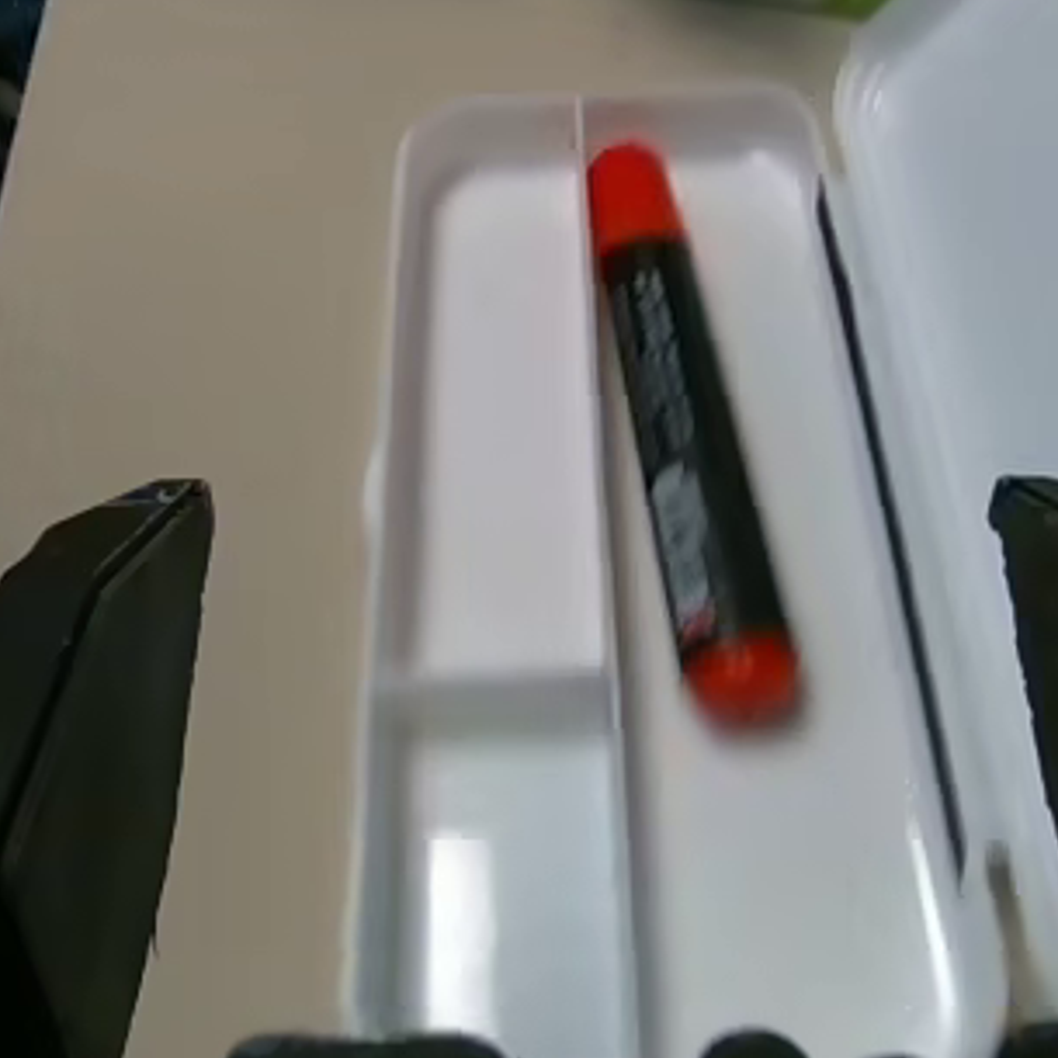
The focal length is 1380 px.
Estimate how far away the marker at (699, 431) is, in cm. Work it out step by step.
Real size ≈ 1.6 cm
Endpoints: (641, 447), (735, 422)
Size in the image = √((735 − 641)² + (447 − 422)²) = 97 px
Distance from the camera = focal length × real size ÷ size in the image = 1380 × 1.6 ÷ 97 = 22.8 cm
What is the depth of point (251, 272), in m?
0.279
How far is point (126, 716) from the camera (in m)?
0.100
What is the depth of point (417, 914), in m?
0.197
